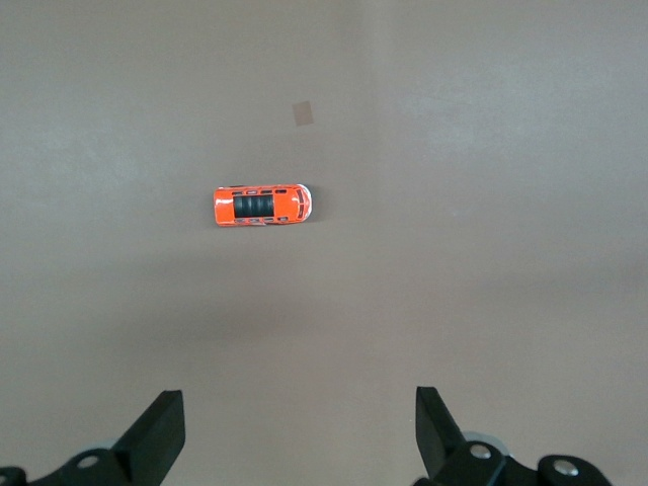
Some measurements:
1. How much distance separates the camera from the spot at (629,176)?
0.522 meters.
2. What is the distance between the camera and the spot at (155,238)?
0.554 meters.
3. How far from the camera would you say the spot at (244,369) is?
0.584 meters.
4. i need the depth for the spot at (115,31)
0.507 meters.
